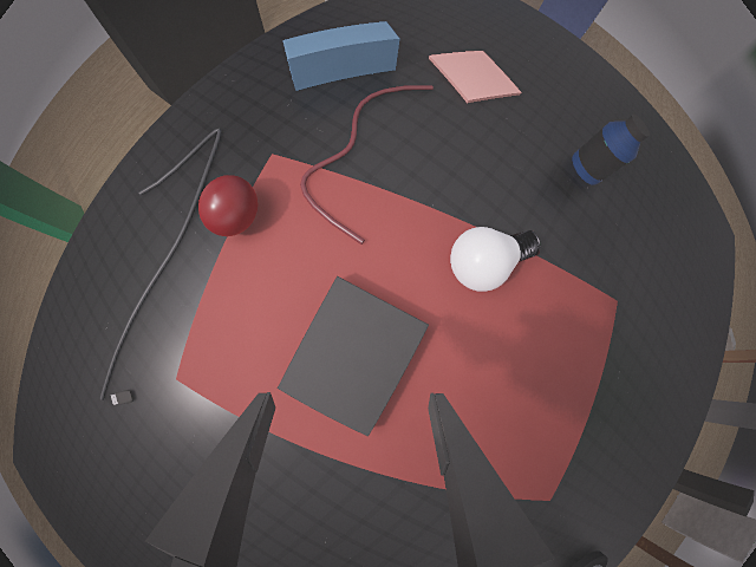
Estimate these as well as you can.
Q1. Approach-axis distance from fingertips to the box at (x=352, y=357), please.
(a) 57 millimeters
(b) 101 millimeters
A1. (b)

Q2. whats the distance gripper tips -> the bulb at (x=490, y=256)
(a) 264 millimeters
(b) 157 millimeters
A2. (b)

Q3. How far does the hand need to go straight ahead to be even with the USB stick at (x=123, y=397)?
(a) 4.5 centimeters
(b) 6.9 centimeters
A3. (b)

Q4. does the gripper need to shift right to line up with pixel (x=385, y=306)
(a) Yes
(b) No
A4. (a)

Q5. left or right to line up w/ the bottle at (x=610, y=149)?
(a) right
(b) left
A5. (a)

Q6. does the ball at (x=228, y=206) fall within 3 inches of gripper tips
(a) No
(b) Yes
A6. (a)

